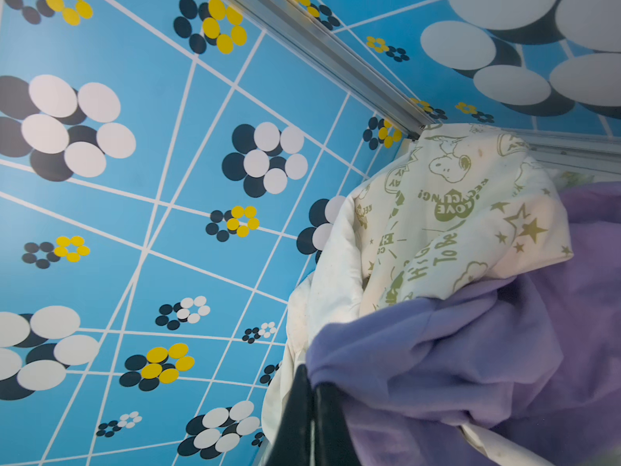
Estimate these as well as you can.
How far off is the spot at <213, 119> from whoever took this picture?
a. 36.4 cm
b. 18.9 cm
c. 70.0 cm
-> a
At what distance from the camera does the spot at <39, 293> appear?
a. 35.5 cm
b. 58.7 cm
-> a
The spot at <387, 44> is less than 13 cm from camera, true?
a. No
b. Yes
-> a
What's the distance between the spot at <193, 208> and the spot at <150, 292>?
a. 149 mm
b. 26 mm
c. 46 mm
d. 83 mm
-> a
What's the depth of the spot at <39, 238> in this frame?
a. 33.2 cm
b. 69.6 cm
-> a
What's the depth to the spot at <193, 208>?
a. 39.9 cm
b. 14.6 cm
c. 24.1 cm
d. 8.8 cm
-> a
